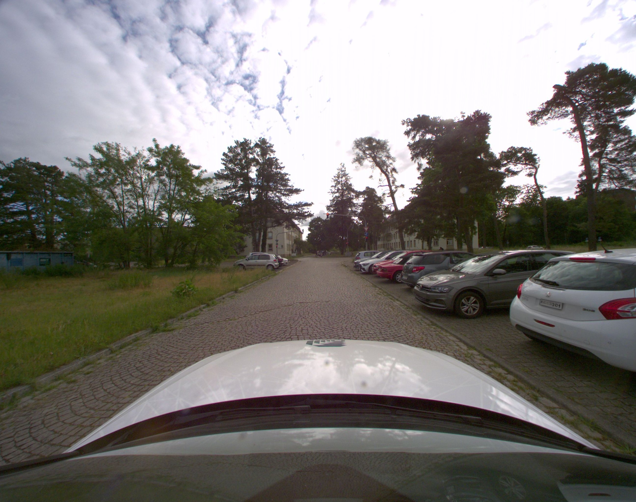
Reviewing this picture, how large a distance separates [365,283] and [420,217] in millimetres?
11667

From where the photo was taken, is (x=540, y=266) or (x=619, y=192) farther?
(x=619, y=192)

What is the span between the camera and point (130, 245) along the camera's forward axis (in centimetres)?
1806

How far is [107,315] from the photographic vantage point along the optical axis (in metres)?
5.68

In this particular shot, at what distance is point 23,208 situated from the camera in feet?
135

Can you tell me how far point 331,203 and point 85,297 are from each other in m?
60.6

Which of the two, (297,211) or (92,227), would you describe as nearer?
(92,227)

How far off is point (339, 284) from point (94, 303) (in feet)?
28.9

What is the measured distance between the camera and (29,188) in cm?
3944

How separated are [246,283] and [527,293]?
1080 cm

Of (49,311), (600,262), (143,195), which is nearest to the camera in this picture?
(600,262)

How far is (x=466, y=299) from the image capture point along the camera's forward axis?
5384mm

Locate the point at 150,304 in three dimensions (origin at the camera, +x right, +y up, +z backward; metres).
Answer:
(-4.57, -1.43, -6.33)

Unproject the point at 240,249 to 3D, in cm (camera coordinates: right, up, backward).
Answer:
(-2196, 7, -6355)

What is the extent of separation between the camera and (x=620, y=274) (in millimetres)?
2737

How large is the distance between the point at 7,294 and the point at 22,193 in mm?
47067

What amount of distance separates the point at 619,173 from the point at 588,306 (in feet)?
191

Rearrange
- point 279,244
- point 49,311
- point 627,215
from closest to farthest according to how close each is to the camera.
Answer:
point 49,311 < point 279,244 < point 627,215

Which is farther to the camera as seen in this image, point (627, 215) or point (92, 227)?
point (627, 215)

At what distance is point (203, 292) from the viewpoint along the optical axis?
8694 millimetres

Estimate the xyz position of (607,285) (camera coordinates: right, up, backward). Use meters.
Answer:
(3.29, -0.41, -2.75)

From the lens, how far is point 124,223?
1934 cm

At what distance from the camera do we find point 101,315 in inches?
223
